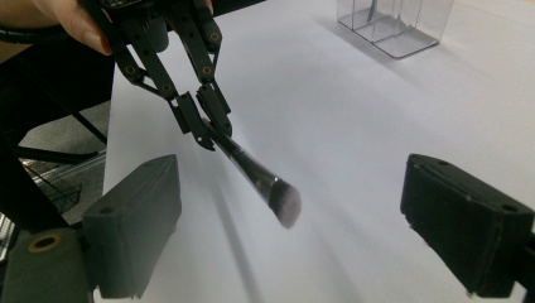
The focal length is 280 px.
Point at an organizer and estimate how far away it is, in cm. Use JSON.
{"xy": [401, 24], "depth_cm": 26.9}
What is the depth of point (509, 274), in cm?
6.2
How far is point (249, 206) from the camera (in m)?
0.208
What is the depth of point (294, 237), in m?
0.185
